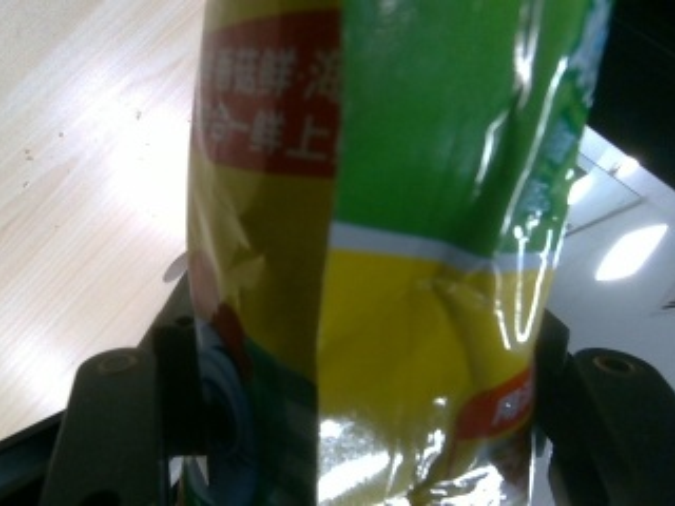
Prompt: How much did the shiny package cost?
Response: Can't tell from the photo.

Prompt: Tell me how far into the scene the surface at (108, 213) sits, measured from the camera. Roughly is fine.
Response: ~14 inches.

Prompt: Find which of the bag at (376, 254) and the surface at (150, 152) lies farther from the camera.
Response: The surface at (150, 152).

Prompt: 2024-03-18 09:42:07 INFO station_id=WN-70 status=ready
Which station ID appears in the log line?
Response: WN-70

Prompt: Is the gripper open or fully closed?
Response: It is at least partly open, with the package between its two black fingers.

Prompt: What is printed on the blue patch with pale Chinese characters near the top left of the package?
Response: The patch with those characters is red, not blue, and the visible text includes 菇鲜 and 鲜上.

